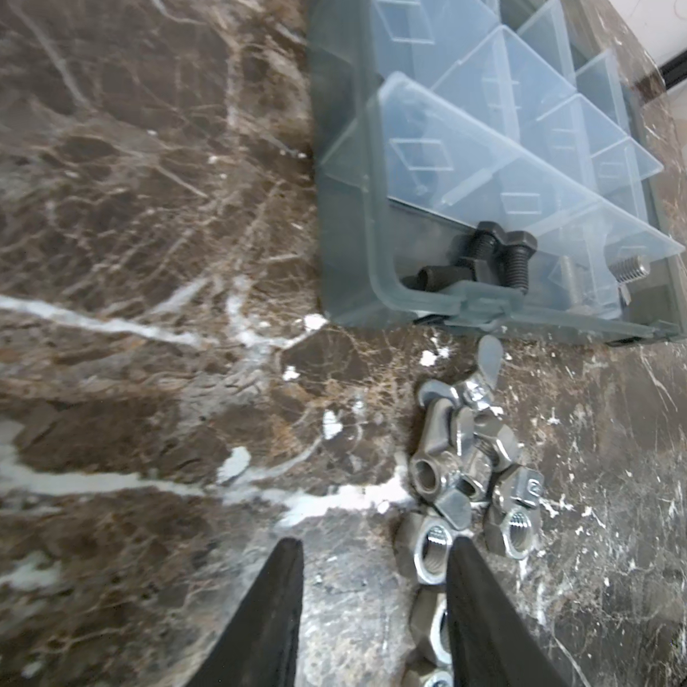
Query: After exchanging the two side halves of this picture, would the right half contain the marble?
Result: Yes
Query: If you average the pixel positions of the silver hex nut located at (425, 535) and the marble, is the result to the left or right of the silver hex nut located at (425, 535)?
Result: Left
